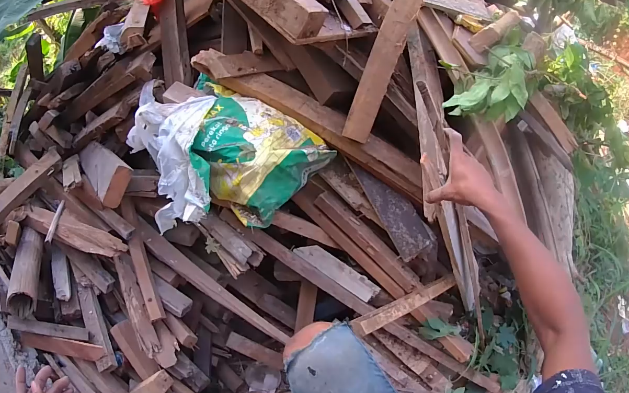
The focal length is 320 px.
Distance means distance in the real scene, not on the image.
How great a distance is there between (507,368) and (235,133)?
115.2 cm

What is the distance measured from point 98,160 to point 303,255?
2.204 feet

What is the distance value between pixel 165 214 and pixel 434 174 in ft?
1.875

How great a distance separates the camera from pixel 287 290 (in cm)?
120.0

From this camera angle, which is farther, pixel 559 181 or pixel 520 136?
pixel 520 136

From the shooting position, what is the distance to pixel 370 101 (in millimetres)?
688

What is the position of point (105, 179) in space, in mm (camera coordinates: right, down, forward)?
(-515, -59, 673)

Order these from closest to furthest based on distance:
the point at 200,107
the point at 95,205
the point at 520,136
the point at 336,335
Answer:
the point at 336,335
the point at 200,107
the point at 95,205
the point at 520,136

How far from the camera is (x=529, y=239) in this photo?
1.157 ft

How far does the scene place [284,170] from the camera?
2.312ft

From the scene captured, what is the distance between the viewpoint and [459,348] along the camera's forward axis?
30.73 inches

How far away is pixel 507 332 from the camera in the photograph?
0.901 m

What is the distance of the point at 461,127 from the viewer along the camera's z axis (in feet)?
2.347

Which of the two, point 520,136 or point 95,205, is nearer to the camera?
point 95,205

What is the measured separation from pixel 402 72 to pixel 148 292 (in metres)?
0.882

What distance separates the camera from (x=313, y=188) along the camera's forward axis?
921 mm

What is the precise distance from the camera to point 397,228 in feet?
2.666

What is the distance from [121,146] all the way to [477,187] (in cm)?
108.5

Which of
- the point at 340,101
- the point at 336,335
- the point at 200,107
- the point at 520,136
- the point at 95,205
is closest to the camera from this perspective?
the point at 336,335

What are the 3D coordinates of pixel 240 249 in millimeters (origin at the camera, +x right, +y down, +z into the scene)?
(-181, 125, 761)

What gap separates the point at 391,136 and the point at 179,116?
55.1cm

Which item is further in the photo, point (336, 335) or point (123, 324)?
point (123, 324)

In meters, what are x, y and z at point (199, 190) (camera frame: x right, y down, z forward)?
(-0.257, -0.019, 0.692)
